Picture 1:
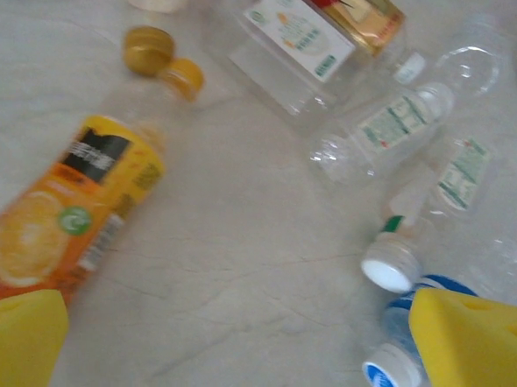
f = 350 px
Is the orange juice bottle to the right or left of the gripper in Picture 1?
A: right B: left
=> B
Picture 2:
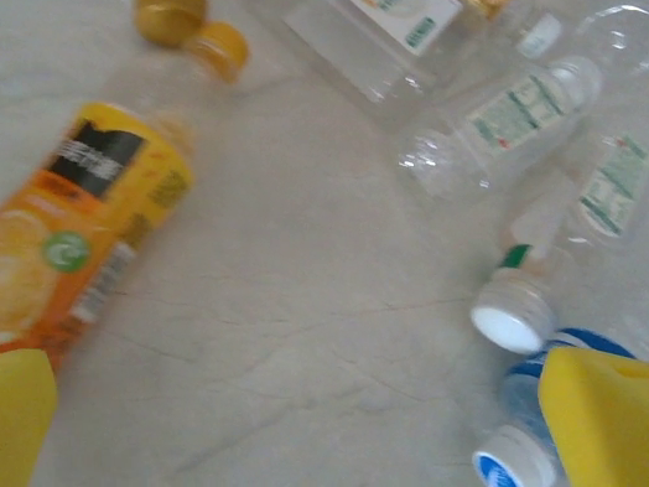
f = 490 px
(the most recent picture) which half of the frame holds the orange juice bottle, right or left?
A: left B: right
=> A
